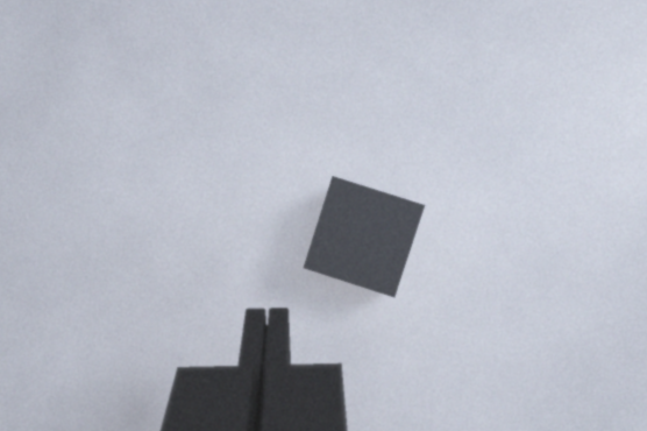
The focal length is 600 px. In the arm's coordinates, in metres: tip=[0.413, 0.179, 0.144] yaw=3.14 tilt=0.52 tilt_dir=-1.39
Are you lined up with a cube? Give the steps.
Cube: pixel (363, 237)
Going straight down, the gripper lands at: (301, 313)
Error right in the image: about 0.023 m
Error up in the image: about 0.026 m
Image right, in the arm's axes = (cos(yaw), sin(yaw)) = (cos(3.14), sin(3.14)) = (-1.000, 0.002)
Image up, in the arm's axes = (-sin(yaw), cos(yaw)) = (-0.002, -1.000)
Move = error right * image right + error up * image up = 0.023 * (-1.000, 0.002) + 0.026 * (-0.002, -1.000) = (-0.023, -0.026) m
Goal = tip + move = (0.413, 0.179) + (-0.023, -0.026) = (0.390, 0.153) m
Length of the move = sqrt((-0.023)^2 + (-0.026)^2) = 0.035 m
Lined up (within 0.02 m)? 0.035 >= 0.02, so no
